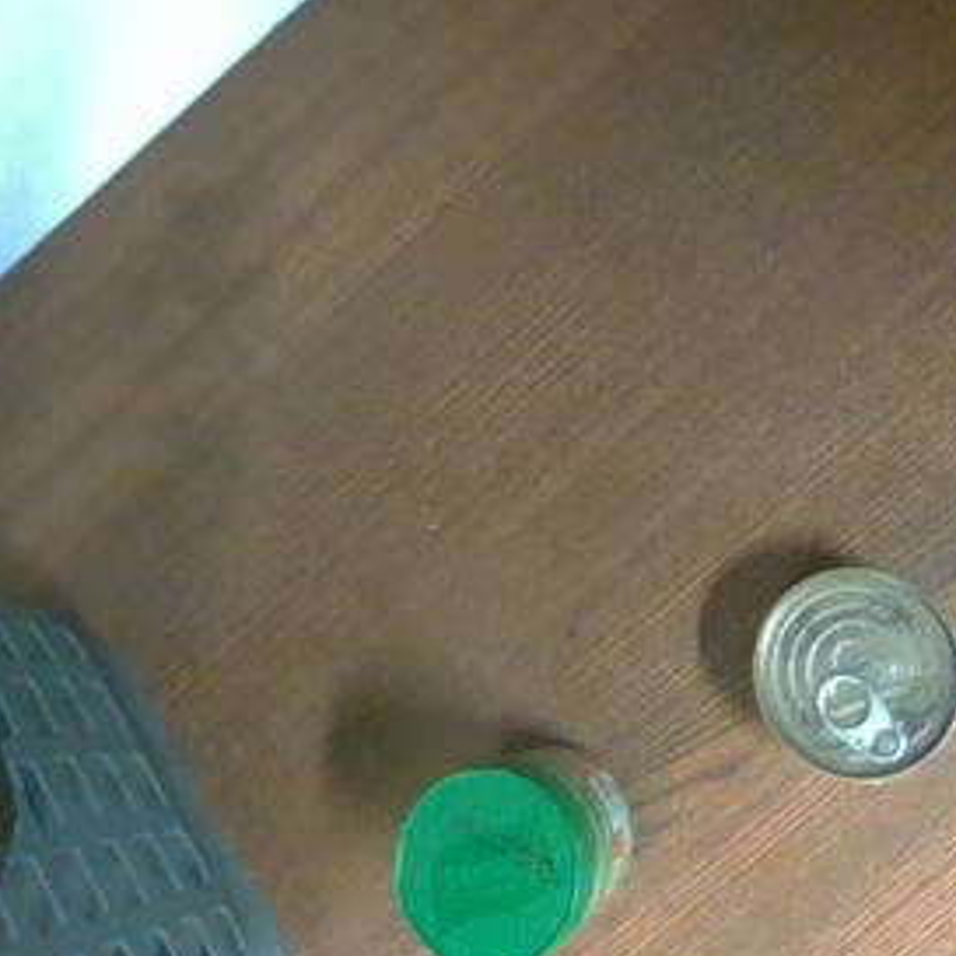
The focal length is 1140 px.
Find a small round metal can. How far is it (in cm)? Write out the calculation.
Pixel: (859, 656)
Opposite edges: (781, 597), (935, 751)
Apparent span = √((935 − 781)² + (751 − 597)²) = 218 px
True span ≈ 7.5 cm
Distance = focal length × true span / apparent span = 1140 × 7.5 / 218 = 39.2 cm
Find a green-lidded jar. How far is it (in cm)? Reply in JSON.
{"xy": [516, 852], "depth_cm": 37.8}
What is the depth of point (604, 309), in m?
0.51
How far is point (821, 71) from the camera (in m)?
0.51
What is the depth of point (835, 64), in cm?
50.9
